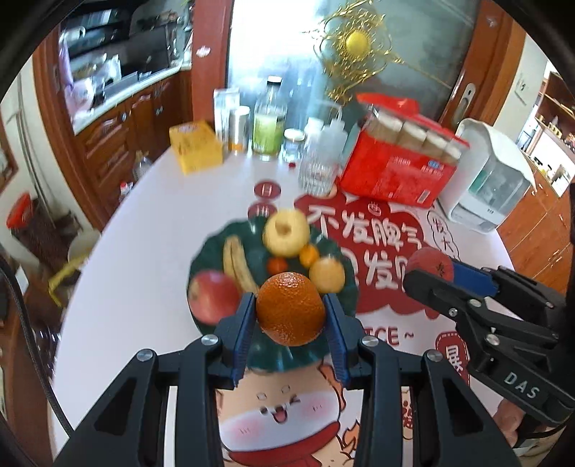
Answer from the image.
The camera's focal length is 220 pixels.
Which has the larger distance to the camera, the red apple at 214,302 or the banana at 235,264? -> banana
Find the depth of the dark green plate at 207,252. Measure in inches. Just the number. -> 12.2
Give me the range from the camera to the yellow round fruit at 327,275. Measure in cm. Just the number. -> 29.1
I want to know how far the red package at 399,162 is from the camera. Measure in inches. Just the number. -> 15.3
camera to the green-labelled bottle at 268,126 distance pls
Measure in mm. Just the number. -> 437
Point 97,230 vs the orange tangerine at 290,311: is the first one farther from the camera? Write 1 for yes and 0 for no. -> 1
